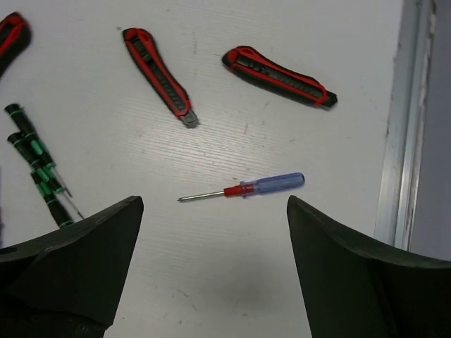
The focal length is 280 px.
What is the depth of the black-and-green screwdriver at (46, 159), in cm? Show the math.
Actual size ≈ 14.7 cm
Edge pixels: (10, 104), (71, 197)
Apparent size = √((71 − 10)² + (197 − 104)²) = 111 px
Depth = focal length × actual size / apparent size = 280 × 14.7 / 111 = 37.1 cm
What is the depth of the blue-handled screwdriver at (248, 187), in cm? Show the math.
Actual size ≈ 16.4 cm
Edge pixels: (178, 200), (304, 178)
Apparent size = √((304 − 178)² + (200 − 178)²) = 128 px
Depth = focal length × actual size / apparent size = 280 × 16.4 / 128 = 35.9 cm
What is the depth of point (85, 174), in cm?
36.7
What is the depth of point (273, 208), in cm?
35.9
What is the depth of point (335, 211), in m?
0.358
